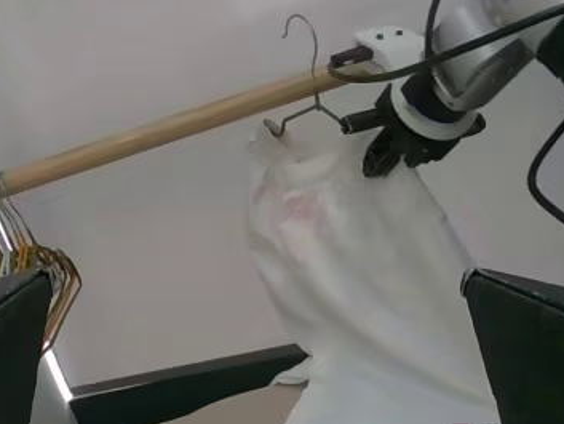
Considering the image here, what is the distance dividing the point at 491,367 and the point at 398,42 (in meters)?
0.436

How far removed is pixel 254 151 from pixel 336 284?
0.506ft

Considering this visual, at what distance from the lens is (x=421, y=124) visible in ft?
1.634

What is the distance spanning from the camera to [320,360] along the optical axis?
660 mm

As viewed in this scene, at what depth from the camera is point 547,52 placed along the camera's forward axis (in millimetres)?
407

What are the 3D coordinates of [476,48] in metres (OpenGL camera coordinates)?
(0.124, 0.105, -0.434)

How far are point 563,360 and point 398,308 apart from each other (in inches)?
21.25

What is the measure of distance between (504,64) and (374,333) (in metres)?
0.285

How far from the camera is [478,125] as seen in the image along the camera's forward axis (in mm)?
508

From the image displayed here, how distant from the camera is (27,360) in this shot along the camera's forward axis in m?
0.086

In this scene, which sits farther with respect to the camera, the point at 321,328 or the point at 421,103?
the point at 321,328

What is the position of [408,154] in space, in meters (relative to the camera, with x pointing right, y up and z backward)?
(0.100, 0.046, -0.532)

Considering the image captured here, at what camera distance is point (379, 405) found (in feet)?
1.931

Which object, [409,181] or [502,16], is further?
[409,181]

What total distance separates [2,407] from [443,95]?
0.435m

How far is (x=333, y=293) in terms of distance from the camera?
0.620 metres

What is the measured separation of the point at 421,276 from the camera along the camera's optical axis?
0.597 m

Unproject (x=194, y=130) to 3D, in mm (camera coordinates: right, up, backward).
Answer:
(-102, 93, -724)

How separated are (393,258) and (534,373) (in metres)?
0.519

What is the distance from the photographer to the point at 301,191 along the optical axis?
0.618 meters
